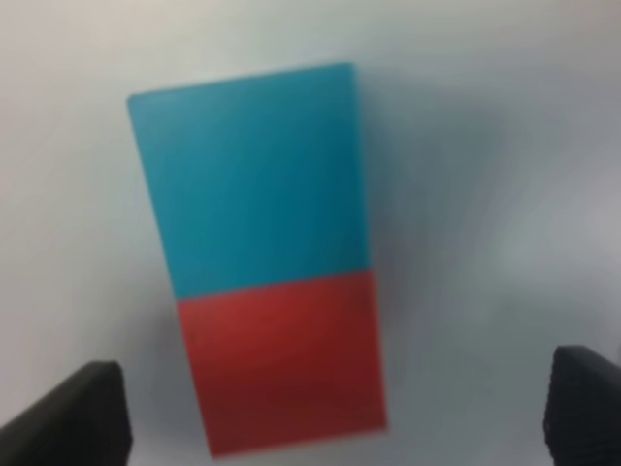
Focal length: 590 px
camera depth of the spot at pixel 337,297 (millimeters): 123
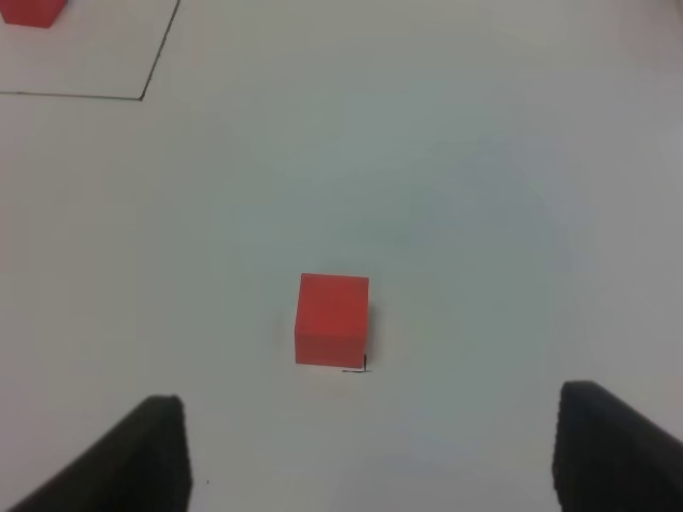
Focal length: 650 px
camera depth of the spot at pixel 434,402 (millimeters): 378
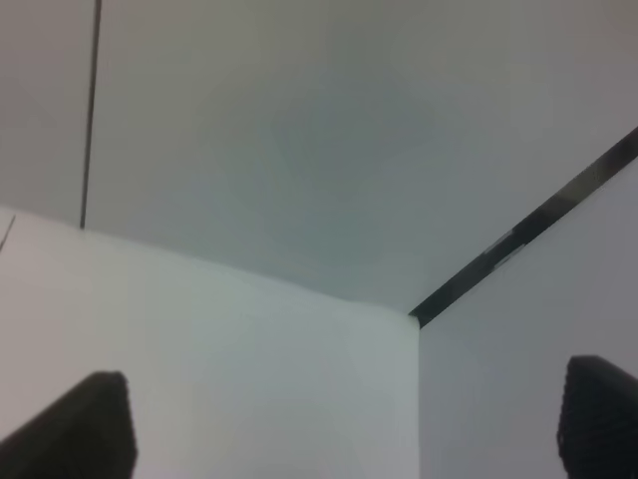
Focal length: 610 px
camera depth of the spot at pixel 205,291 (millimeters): 717
